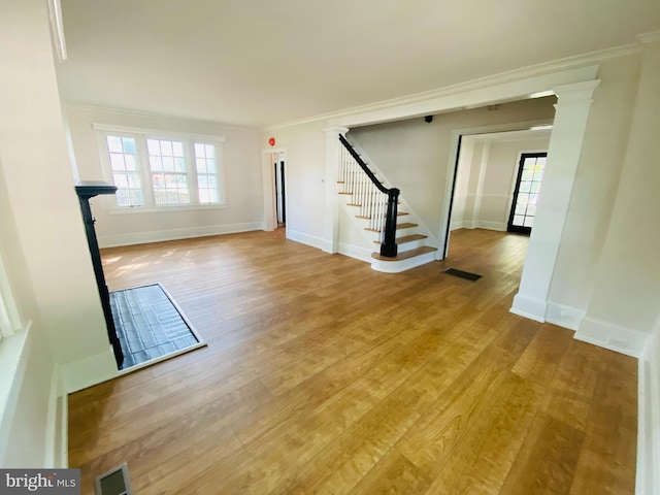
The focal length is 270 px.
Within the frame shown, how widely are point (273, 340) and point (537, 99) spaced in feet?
14.6

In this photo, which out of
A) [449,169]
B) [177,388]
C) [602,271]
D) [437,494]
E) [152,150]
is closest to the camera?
[437,494]

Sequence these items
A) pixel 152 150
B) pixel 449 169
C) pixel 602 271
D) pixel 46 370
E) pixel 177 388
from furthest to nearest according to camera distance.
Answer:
pixel 152 150
pixel 449 169
pixel 602 271
pixel 177 388
pixel 46 370

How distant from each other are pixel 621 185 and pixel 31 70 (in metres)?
4.13

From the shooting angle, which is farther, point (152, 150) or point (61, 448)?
point (152, 150)

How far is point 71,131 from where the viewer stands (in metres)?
4.54

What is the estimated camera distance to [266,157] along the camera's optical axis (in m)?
6.72

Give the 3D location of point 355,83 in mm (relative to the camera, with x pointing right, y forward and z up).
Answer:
(297, 3133, 1934)

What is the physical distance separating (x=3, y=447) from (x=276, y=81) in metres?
3.49

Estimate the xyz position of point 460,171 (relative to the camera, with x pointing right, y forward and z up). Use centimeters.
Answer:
(370, 755, 215)

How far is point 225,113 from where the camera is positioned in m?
4.93

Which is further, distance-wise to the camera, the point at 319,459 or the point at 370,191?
the point at 370,191

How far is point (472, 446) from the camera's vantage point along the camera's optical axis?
1.49 meters

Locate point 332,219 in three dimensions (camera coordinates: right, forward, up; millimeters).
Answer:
(49, 5113, 544)

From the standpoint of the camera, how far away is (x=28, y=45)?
1.35m

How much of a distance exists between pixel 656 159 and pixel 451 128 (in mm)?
2651

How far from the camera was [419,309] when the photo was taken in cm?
302

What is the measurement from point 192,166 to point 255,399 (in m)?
5.68

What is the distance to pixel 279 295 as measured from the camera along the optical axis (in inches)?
130

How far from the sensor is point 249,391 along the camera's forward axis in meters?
1.83

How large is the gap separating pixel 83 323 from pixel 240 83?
2.94 meters

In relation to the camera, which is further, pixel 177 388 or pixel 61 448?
pixel 177 388

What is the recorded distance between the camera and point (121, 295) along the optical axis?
10.6 ft
